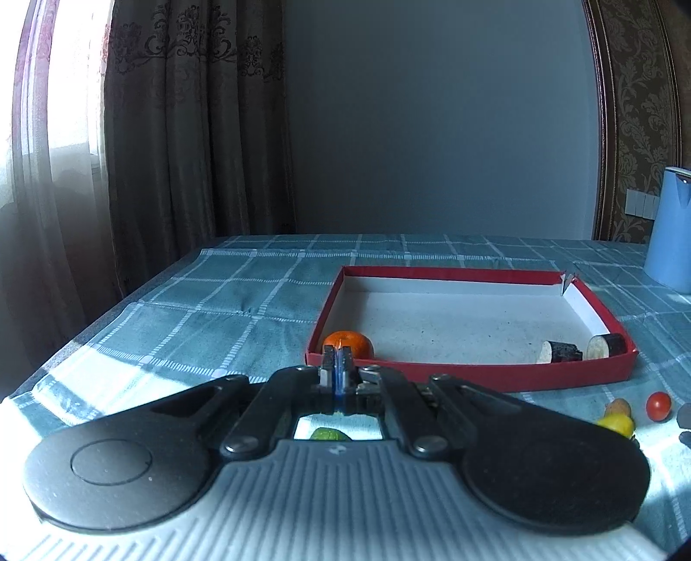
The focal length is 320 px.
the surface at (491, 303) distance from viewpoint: 36 cm
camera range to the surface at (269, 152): 119 cm
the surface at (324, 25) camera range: 103 cm
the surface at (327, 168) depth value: 126 cm
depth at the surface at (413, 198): 119 cm
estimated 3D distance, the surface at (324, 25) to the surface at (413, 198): 82 cm
